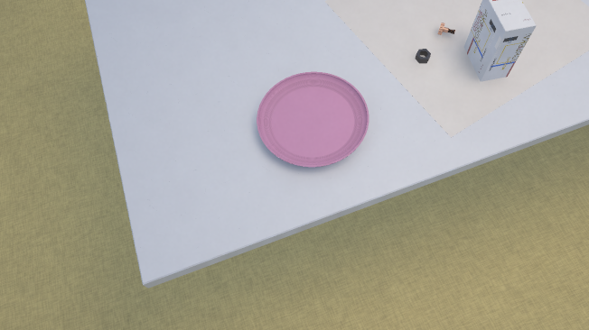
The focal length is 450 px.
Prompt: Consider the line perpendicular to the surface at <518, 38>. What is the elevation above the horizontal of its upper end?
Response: 0°

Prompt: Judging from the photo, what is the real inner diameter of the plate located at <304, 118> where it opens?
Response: 19.8 cm

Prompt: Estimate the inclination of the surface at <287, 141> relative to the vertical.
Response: 90°

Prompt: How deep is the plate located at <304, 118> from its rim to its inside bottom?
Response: 1.4 cm

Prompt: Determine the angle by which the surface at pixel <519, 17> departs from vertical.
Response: 90°

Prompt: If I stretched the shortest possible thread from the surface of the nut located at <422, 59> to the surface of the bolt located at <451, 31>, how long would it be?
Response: 5.2 cm

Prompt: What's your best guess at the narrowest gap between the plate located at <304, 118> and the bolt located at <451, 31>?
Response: 22.1 cm

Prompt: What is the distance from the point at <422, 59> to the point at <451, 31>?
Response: 9.6 cm

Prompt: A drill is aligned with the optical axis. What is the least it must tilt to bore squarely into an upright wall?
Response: 63°

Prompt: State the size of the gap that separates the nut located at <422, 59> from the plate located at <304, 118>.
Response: 14.6 cm

